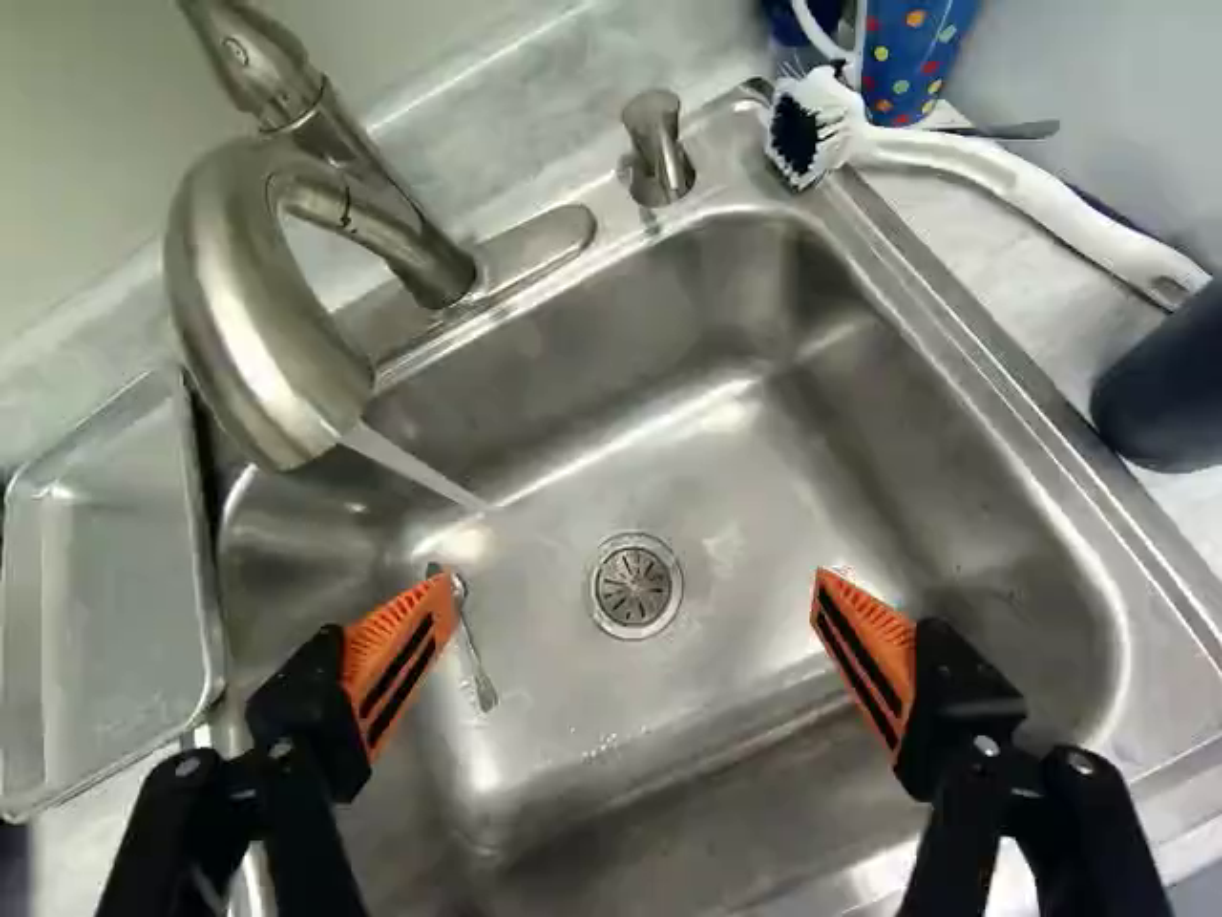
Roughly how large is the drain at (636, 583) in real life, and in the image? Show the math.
True span ~ 11.3 cm
Edge pixels: (636, 533), (636, 639)
Span in pixels = 639 - 533 = 106 px
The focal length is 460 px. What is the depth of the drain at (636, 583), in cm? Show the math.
Distance from the camera = focal length * true span / span in pixels = 460 * 11.3 / 106 = 49.0 cm
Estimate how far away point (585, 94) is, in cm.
36.6
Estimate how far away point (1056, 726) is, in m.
0.239
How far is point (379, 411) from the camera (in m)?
0.393
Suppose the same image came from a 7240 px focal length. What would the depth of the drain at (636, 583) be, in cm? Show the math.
Distance from the camera = focal length * true span / span in pixels = 7240 * 11.3 / 106 = 771.8 cm
